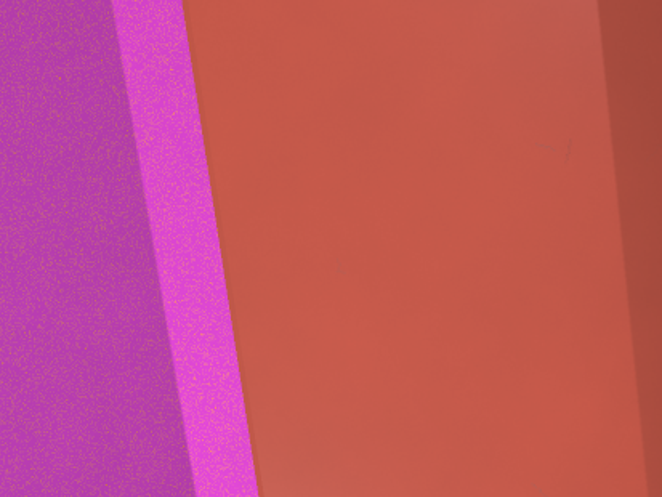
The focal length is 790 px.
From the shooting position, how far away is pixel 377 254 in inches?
8.49

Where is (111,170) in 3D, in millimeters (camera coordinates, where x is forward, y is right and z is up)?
(917, -252, 89)

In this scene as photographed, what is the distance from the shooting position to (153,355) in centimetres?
94.5

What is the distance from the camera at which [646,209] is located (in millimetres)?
212

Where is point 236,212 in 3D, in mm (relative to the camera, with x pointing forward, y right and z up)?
(215, -26, 10)

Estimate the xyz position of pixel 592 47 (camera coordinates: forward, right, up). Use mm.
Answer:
(207, 68, 52)

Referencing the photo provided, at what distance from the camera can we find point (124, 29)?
896 millimetres

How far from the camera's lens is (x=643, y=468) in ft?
0.726

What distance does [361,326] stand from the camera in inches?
8.60

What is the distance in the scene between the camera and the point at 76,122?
2.990 ft

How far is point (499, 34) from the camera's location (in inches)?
8.15

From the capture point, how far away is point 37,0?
895mm
